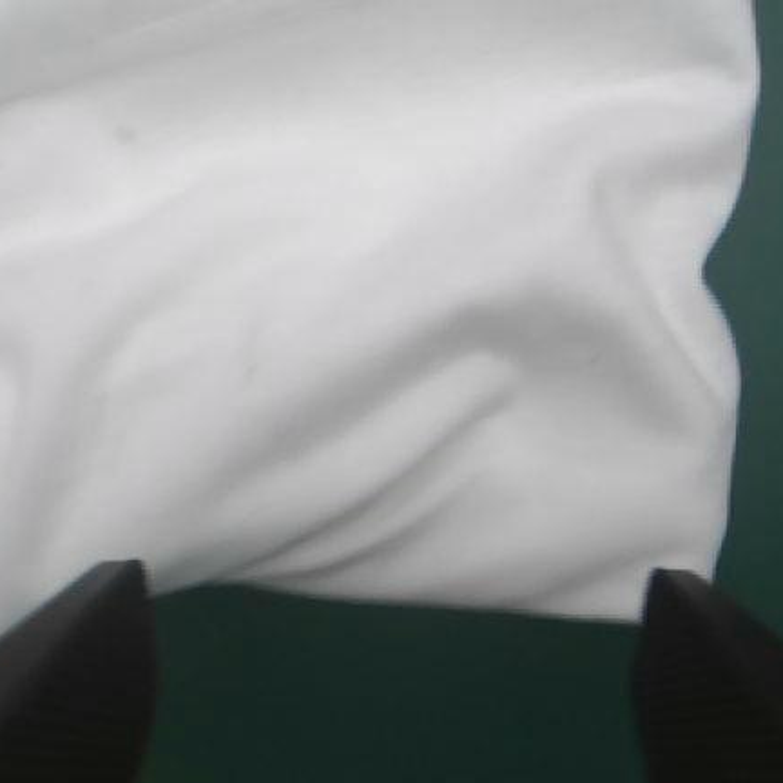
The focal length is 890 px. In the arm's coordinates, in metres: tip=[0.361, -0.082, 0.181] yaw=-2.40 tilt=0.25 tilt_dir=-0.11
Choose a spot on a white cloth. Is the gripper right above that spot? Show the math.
White cloth: at (232, 294)
Where the gripper would land: (447, 486)
Offset right in the picture ≈ -0.048 m
Offset up in the picture ≈ 0.040 m
Picture right, in the arm's axes = (cos(yaw), sin(yaw)) = (cos(-2.40), sin(-2.40)) = (-0.737, -0.675)
Picture up, in the arm's axes = (-sin(yaw), cos(yaw)) = (0.675, -0.737)
Move = offset right × picture right + offset up × picture up = -0.048 × (-0.737, -0.675) + 0.040 × (0.675, -0.737) = (0.062, 0.003) m
Goal = tip + move = (0.361, -0.082) + (0.062, 0.003) = (0.423, -0.079) m
Distance to move = √(0.062² + 0.003²) = 0.062 m
Lined up (within 0.02 m)? 0.062 ≥ 0.02, so no
